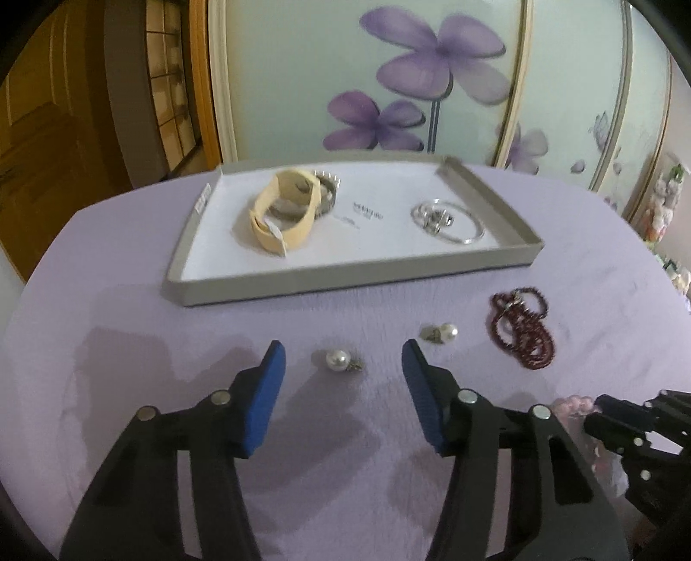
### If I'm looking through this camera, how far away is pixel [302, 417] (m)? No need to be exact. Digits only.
0.12

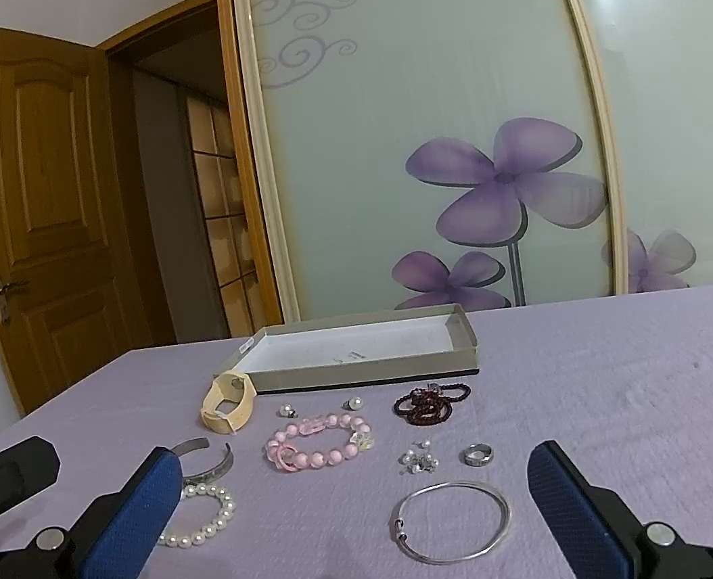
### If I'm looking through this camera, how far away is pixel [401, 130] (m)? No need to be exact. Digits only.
0.90

